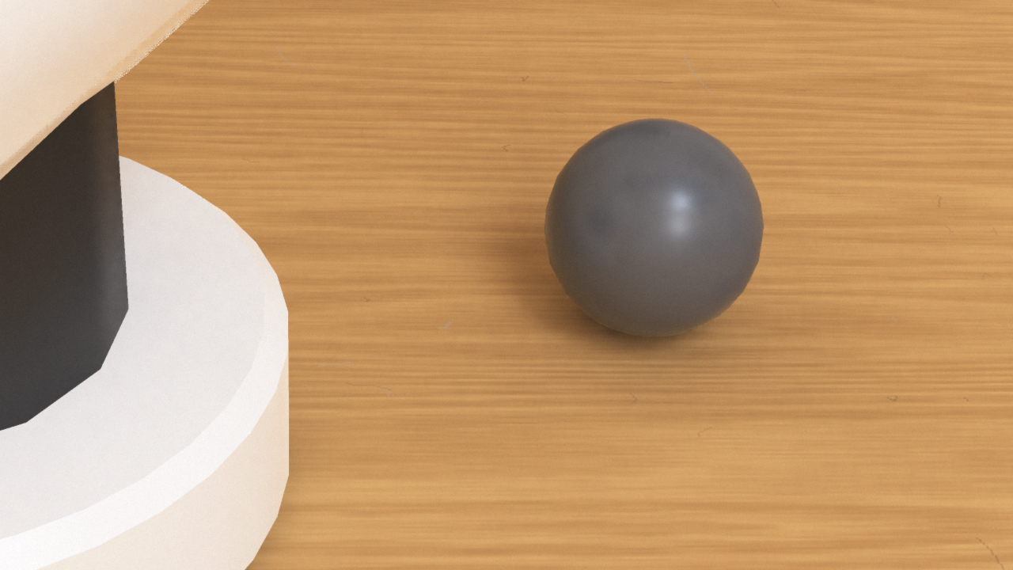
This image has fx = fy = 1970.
How far does the spot at pixel (407, 462) sit from the ball at (654, 227)? Answer: 6.3 cm
Estimate how far from the lens the ball at (654, 227) is. Answer: 36.6 cm
Compute the depth of the spot at pixel (639, 126) in camera coordinates. Answer: 37.9 cm
At what distance from the camera does the spot at pixel (887, 477) appear? Answer: 36.2 cm
Quick one: how much further out is the spot at pixel (423, 57) than the spot at pixel (407, 462)? Answer: 12.8 cm
